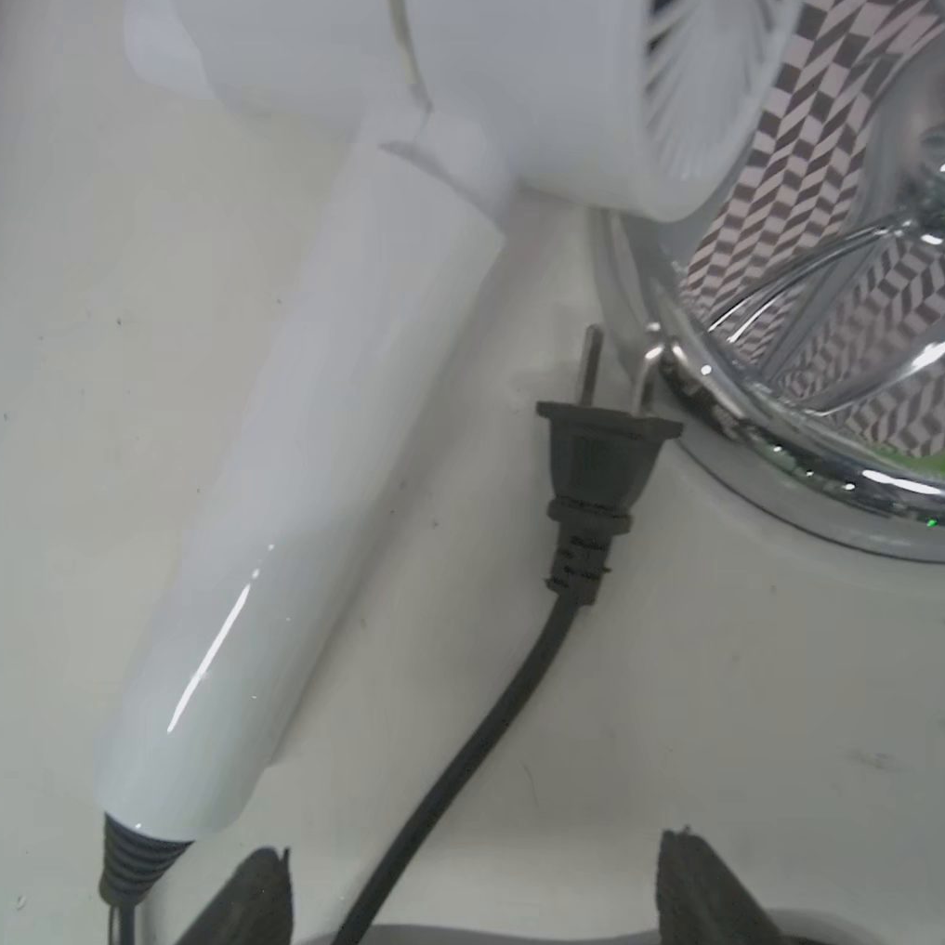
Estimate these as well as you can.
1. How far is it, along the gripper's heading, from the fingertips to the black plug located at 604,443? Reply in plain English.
In the pointing direction, the distance still to close between the jaws and the black plug located at 604,443 is 5 centimeters.
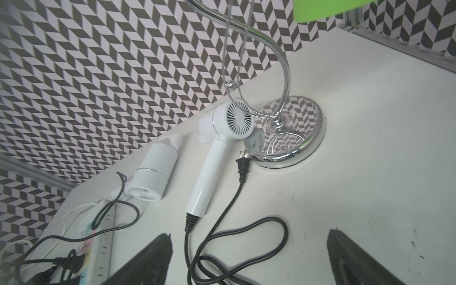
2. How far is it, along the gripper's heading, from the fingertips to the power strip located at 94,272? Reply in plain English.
In the pointing direction, the distance still to close between the jaws and the power strip located at 94,272 is 9 centimeters.
